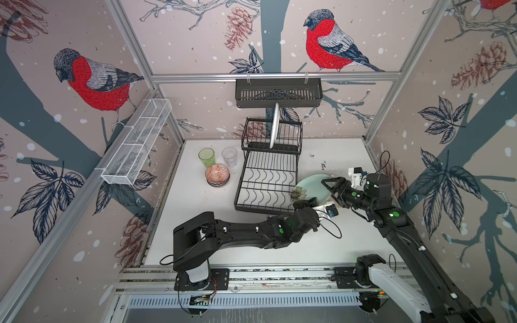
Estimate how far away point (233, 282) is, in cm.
75.4
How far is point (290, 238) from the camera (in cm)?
58.4
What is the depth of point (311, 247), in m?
0.828
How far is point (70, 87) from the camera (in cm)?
58.3
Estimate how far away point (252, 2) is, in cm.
75.4
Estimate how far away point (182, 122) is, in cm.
117.7
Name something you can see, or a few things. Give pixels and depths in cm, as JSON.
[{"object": "white plate", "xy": [275, 124], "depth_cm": 78.3}, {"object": "clear drinking glass", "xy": [229, 154], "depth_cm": 112.9}, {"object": "horizontal aluminium frame bar", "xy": [235, 78], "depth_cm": 92.7}, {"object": "aluminium mounting rail", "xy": [369, 279], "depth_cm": 63.8}]
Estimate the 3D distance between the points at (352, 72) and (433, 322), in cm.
92.8
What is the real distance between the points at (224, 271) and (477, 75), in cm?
108.0
